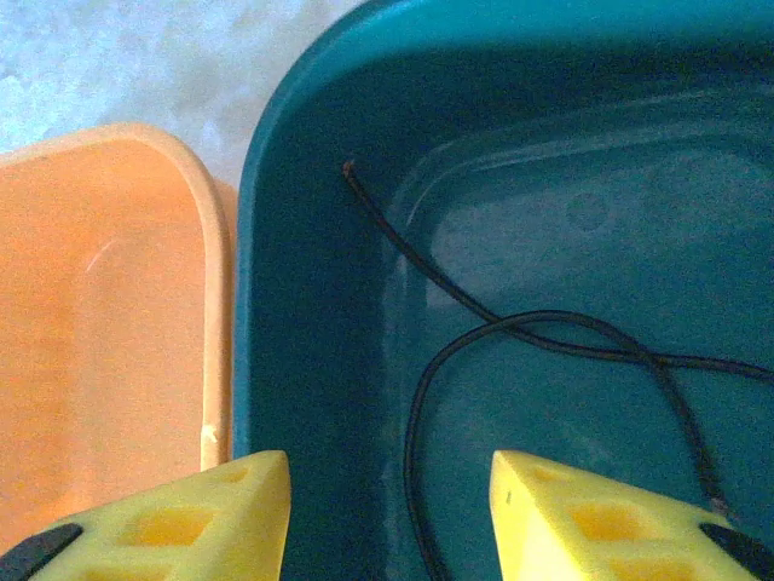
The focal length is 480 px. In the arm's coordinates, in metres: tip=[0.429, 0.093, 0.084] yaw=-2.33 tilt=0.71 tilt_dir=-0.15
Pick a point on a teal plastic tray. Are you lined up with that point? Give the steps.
Teal plastic tray: pixel (573, 151)
Spot straight below the gripper: (482, 425)
Offset right in the image ≈ 0.032 m
Offset up in the image ≈ 0.085 m
Image right, in the arm's axes = (cos(yaw), sin(yaw)) = (cos(-2.33), sin(-2.33)) = (-0.688, -0.725)
Image up, in the arm's axes = (-sin(yaw), cos(yaw)) = (0.725, -0.688)
Move = offset right × image right + offset up × image up = 0.032 × (-0.688, -0.725) + 0.085 × (0.725, -0.688) = (0.040, -0.082) m
Target = tip + move = (0.429, 0.093) + (0.040, -0.082) = (0.469, 0.011) m
Distance to move = √(0.040² + (-0.082)²) = 0.091 m
Lined up (within 0.02 m)? 0.091 ≥ 0.02, so no
